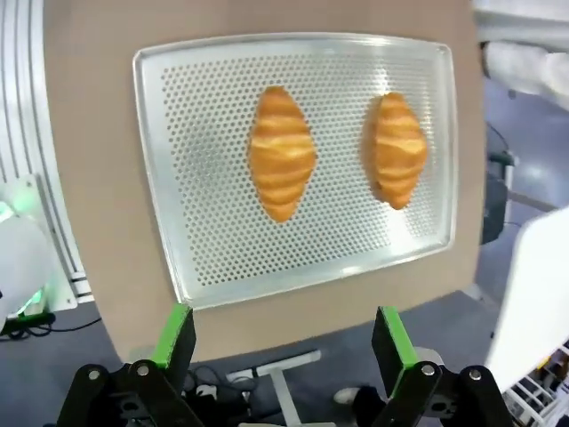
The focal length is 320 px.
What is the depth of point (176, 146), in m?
0.334
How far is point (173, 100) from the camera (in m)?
0.317
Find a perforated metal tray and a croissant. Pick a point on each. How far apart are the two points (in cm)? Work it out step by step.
Perforated metal tray: pixel (229, 253), depth ≈ 38.0 cm
Croissant: pixel (281, 147), depth ≈ 31.4 cm
Offset across the image ≈ 12.9 cm
Depth offset = 38.0 − 31.4 = 6.6 cm
Total distance = √(offset across the image² + depth offset²) = √(12.9² + 6.6²) = 14.5 cm
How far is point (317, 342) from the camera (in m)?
1.589
